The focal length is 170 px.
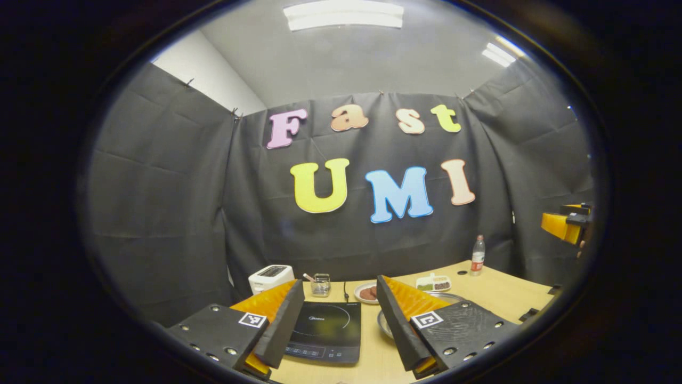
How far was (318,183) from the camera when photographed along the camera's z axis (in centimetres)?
100.2

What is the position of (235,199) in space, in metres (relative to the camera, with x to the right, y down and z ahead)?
(-0.725, 0.028, 1.017)

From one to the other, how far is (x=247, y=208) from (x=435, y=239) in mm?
1206

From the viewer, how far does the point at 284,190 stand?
1013mm

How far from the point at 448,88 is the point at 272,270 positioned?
303.6cm

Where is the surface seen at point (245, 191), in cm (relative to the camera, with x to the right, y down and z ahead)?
(-63.5, -3.3, 102.3)

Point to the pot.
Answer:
(384, 325)

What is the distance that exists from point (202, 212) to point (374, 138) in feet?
4.006

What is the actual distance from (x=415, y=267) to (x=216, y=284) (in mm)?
1247

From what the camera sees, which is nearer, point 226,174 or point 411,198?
point 411,198

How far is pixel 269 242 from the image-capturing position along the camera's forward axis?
96.2 cm

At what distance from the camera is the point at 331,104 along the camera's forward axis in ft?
3.709

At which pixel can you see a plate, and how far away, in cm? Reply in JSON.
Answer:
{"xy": [366, 293], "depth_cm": 67.9}

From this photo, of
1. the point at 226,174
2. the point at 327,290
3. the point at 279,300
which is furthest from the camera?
the point at 226,174

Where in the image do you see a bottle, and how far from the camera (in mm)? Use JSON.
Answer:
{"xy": [478, 255], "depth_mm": 586}

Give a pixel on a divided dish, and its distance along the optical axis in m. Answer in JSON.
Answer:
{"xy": [433, 282], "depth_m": 0.626}

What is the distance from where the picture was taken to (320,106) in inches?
44.73

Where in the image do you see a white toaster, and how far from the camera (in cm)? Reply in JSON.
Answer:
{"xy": [270, 277], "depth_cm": 58.8}

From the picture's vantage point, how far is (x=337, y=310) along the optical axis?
1.619ft

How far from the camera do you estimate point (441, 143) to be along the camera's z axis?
38.31 inches

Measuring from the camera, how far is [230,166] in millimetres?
1066

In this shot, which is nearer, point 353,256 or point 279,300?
point 279,300

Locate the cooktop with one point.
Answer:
(325, 330)
